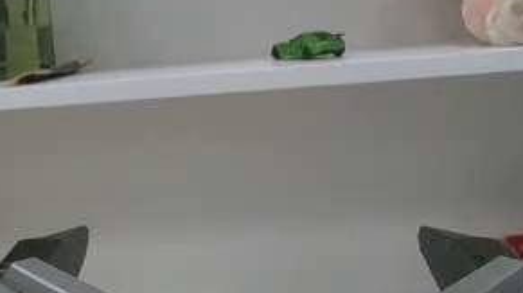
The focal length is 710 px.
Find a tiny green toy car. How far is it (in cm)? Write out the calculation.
Location: (310, 45)
Edge pixels: (271, 50), (344, 41)
Apparent span = √((344 − 271)² + (50 − 41)²) = 74 px
True span ≈ 7.1 cm
Distance from the camera = focal length × true span / apparent span = 710 × 7.1 / 74 = 68.1 cm
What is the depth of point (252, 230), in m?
0.84
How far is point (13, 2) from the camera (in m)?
0.72
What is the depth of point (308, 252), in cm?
84.0
